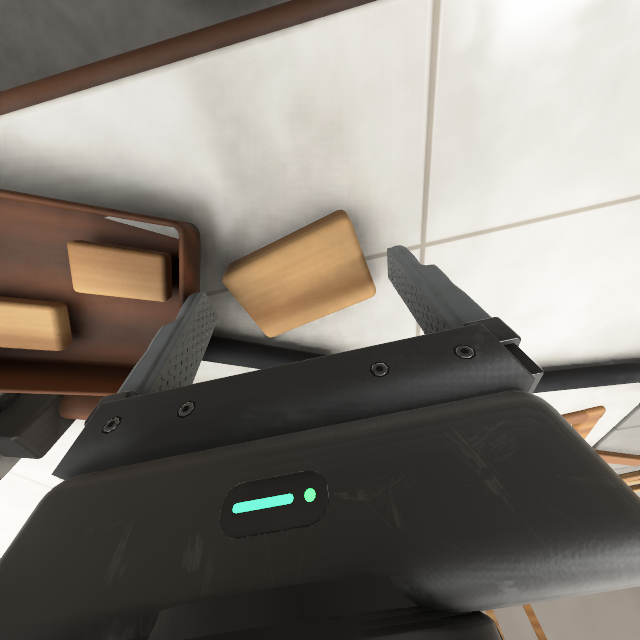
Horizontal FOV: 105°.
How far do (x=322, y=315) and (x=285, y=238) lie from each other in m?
0.058

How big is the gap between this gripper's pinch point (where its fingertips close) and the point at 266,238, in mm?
40

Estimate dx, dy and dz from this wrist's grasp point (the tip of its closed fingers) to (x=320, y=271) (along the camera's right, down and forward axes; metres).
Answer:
(0.014, -0.009, 0.005)

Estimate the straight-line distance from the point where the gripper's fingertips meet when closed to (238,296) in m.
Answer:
0.043

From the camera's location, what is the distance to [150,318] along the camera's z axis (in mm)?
171

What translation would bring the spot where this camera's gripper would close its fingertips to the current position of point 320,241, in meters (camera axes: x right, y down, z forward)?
(0.014, -0.024, -0.007)

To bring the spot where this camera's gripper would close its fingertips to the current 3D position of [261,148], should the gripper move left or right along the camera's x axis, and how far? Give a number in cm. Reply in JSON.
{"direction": "left", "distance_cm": 1.8}

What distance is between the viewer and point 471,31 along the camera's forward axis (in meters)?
0.110

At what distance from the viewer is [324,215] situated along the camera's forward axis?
15.5cm

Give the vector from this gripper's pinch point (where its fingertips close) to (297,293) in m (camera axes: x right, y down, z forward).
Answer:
(-0.002, 0.004, 0.014)

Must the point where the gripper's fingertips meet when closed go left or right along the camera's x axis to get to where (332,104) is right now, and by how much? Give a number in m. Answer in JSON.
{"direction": "right", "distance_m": 0.020}

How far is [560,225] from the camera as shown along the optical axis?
0.169m

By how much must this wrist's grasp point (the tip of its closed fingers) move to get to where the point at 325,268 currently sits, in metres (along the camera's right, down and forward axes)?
(0.017, -0.010, 0.004)

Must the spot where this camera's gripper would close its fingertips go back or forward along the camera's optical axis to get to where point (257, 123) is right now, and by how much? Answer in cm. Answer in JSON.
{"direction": "back", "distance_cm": 2.6}

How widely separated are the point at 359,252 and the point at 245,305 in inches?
3.29

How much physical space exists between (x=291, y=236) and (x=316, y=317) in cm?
5.8

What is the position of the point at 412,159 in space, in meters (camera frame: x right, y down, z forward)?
(0.053, -0.091, 0.139)

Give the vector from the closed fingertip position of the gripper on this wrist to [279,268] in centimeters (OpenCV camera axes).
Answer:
(-1.2, -1.0, 0.2)

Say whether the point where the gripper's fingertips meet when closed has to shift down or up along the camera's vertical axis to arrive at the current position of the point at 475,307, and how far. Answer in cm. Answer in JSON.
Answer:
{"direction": "down", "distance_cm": 1.8}

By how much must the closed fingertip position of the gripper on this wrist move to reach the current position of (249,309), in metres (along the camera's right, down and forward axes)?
(-0.035, 0.015, 0.019)
